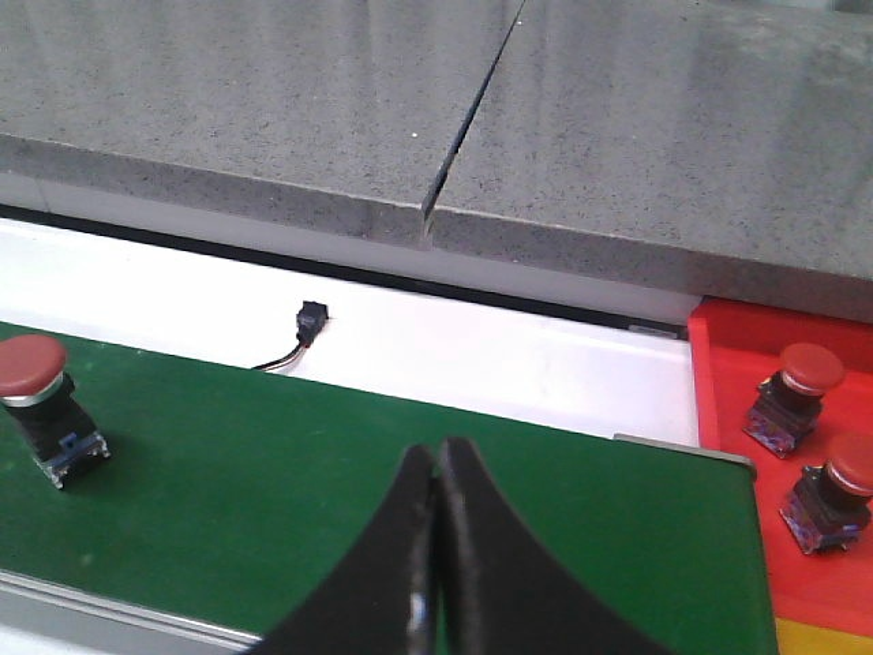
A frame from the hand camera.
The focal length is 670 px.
State whether the small black plug appears left or right of the gripper.
Left
so is the red button at x=32, y=358 left of the tool tip or what
Write 1 for yes and 0 for no.
1
The small black plug — depth (m)? No need to be exact.
0.54 meters
gripper pushed 0.3 meters where it points... still short of the red button at x=32, y=358? Write 1 for yes and 0 for no.
0
